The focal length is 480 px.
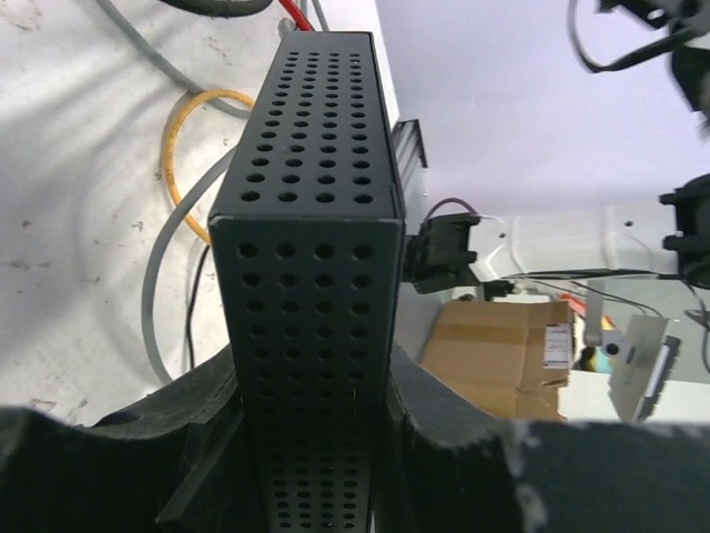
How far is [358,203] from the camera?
0.217 ft

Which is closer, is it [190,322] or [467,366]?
[190,322]

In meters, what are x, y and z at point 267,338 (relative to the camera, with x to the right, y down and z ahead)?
(-0.014, 0.011, 0.074)

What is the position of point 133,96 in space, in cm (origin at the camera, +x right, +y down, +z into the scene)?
(-13.8, -10.6, 29.3)

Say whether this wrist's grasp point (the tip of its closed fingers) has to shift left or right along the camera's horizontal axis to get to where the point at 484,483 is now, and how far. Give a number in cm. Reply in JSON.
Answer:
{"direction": "right", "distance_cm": 2.0}

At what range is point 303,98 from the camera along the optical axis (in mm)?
96

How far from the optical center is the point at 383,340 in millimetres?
74

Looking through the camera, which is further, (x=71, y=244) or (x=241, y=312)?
(x=71, y=244)

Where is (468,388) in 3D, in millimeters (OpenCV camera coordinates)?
(188, 201, 800)

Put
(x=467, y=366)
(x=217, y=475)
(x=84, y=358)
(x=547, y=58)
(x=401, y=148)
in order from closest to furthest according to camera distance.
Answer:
(x=217, y=475), (x=84, y=358), (x=547, y=58), (x=401, y=148), (x=467, y=366)

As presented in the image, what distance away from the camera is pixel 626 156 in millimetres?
750

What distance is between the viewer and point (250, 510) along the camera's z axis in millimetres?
90

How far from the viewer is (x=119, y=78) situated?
28.3 cm

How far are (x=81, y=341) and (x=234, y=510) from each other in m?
0.23

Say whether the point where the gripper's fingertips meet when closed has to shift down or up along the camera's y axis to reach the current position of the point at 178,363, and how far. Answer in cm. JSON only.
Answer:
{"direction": "down", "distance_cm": 4.9}

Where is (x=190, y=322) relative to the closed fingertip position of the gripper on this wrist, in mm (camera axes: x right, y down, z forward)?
(-108, 22, 193)

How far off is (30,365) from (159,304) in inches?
3.53

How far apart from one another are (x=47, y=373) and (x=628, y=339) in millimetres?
938

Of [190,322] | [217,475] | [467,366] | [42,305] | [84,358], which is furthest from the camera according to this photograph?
[467,366]

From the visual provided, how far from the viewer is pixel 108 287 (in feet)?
0.91

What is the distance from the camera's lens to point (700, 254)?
0.42 m

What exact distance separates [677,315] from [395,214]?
0.97 m

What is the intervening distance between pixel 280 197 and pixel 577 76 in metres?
0.76

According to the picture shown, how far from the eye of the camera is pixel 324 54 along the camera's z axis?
0.397ft

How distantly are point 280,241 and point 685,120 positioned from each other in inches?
31.99

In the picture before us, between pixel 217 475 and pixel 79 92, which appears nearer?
pixel 217 475

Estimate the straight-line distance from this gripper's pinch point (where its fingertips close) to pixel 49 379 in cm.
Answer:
18.4
